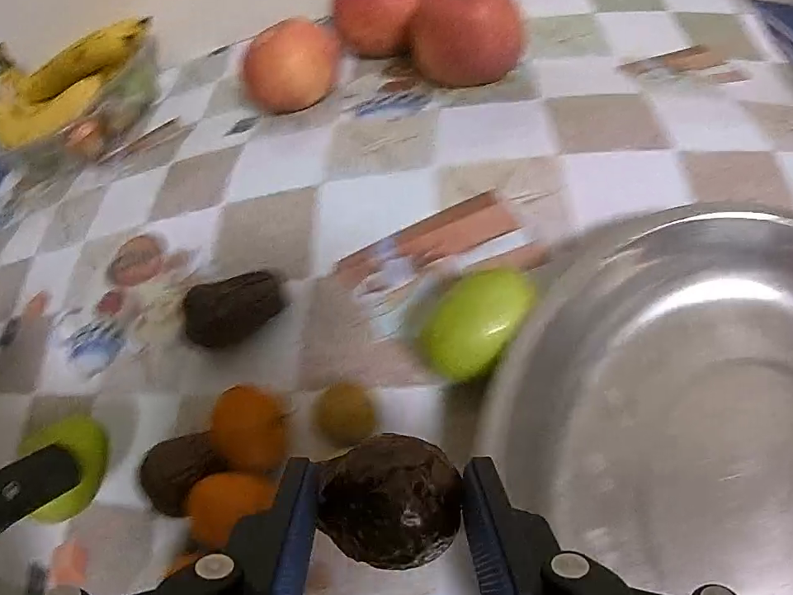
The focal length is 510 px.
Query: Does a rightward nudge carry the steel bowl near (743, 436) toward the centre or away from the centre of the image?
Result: away from the centre
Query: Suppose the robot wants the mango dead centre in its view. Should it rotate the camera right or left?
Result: left
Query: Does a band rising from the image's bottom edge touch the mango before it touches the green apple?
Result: yes
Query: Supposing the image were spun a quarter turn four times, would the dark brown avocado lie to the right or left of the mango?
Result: right
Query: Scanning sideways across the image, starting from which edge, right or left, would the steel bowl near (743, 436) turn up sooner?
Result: right
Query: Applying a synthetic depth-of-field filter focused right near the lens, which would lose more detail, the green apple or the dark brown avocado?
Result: the green apple
